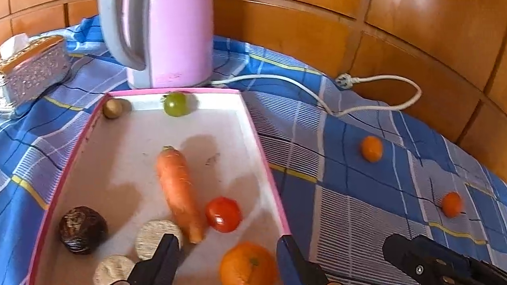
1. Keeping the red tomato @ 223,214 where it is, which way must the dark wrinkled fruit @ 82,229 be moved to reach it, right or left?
Right
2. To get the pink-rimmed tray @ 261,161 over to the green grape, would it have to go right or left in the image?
Left
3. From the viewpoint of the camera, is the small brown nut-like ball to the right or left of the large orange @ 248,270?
Left
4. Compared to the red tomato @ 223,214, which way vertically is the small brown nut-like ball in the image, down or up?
Up
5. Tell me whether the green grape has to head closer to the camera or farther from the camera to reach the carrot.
Closer
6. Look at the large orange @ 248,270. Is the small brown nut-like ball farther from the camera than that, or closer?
Farther
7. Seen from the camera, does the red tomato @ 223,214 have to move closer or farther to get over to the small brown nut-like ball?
Farther
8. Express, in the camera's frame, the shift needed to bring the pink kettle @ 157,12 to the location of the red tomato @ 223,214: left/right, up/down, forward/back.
3.4 inches to the right, then 9.3 inches down, then 2.6 inches back
